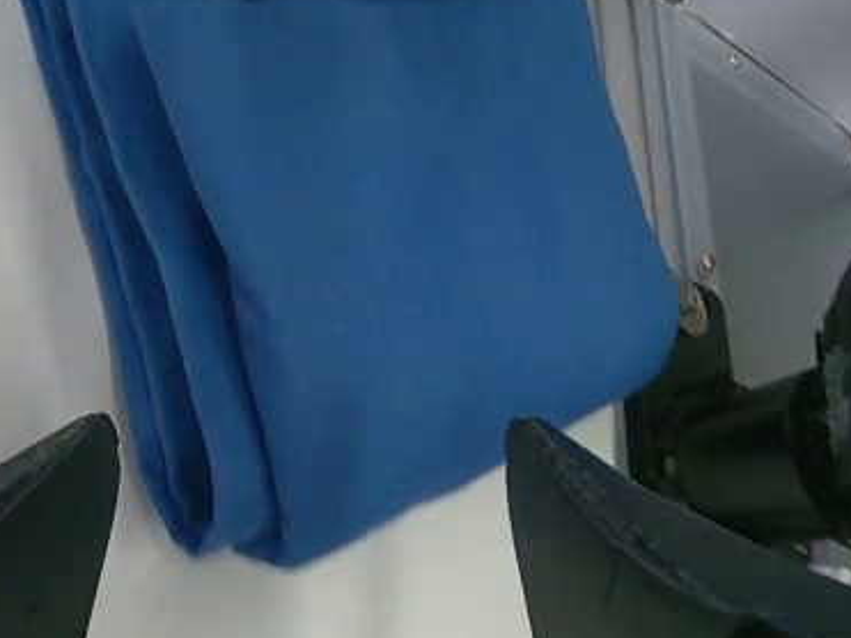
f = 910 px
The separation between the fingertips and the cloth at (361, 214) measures 8.9 cm.
